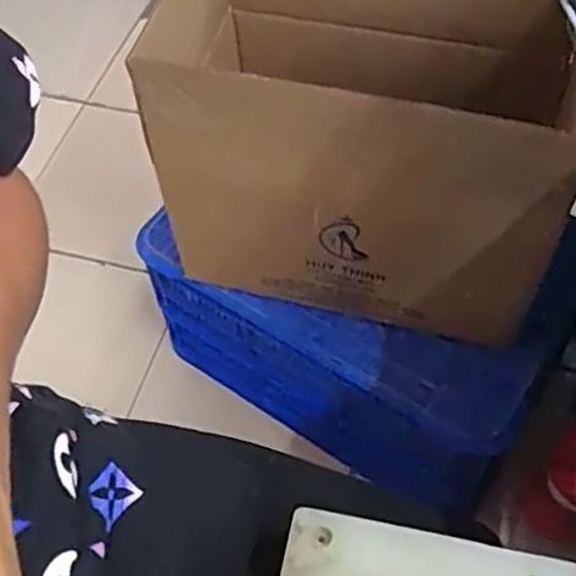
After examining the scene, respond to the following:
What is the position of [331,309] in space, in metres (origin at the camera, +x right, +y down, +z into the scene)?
(0.057, 0.028, 0.944)

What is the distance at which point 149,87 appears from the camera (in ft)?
2.37

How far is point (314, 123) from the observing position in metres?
0.68

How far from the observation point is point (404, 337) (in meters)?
0.93

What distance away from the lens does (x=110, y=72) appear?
6.056 feet

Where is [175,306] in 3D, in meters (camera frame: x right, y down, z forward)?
(-0.169, 0.027, 1.102)

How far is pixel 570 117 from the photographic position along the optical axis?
1.996 feet

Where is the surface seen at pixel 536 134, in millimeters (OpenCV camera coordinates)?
(217, -134, 630)

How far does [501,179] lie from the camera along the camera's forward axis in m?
0.69

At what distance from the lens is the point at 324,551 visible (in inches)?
17.22

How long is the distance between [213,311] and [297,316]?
13.6 centimetres

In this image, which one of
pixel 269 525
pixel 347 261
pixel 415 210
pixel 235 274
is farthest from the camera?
pixel 235 274

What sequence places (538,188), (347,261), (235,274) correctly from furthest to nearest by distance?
(235,274), (347,261), (538,188)

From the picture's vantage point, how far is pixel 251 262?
915 mm

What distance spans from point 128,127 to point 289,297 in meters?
0.76

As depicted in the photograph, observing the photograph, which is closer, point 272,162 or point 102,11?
point 272,162

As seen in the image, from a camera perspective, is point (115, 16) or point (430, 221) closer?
point (430, 221)

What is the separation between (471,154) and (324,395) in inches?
18.24

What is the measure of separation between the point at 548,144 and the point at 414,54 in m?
0.32

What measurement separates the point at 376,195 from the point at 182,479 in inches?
14.28

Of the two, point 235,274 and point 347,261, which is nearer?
point 347,261

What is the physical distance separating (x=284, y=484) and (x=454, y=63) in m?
0.60

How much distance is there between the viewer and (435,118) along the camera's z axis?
636 millimetres
